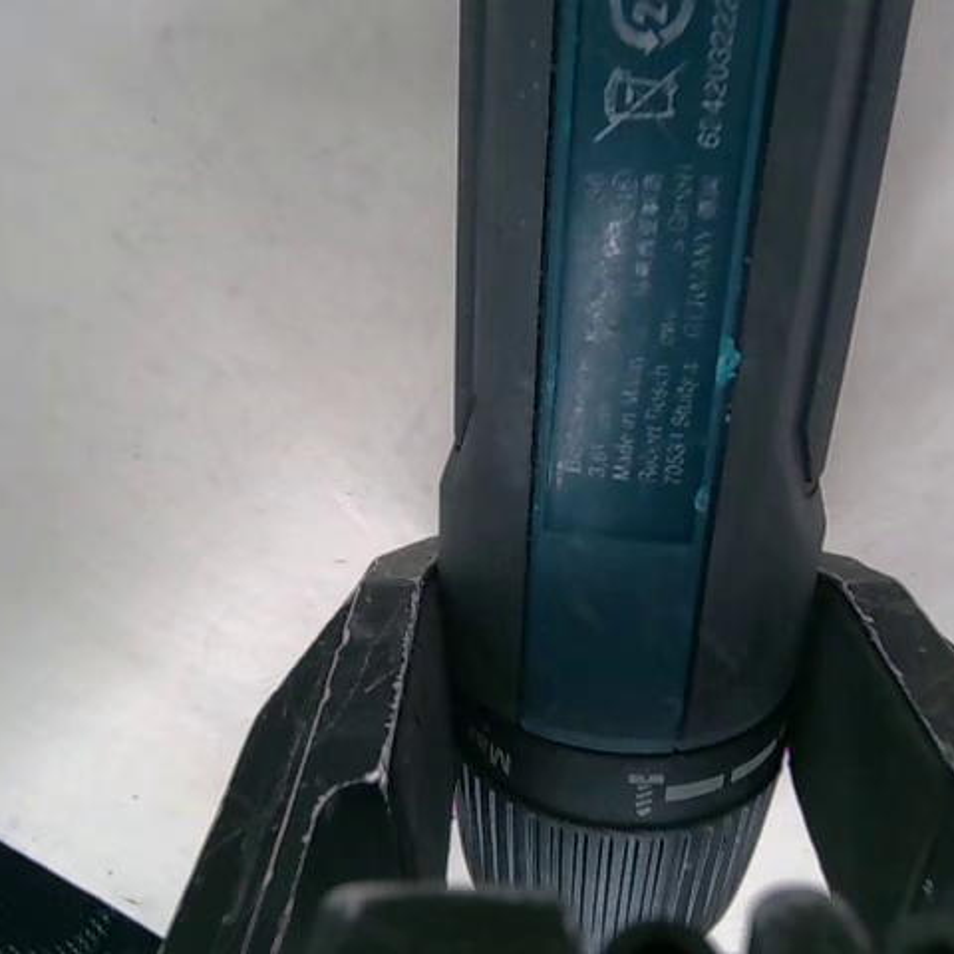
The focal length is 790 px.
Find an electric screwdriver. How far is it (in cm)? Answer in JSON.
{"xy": [672, 158], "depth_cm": 5.7}
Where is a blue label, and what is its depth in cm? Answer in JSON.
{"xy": [660, 78], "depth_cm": 5.6}
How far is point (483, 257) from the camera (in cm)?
6.4
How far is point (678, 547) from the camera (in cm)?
6.6
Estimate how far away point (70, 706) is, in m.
0.126
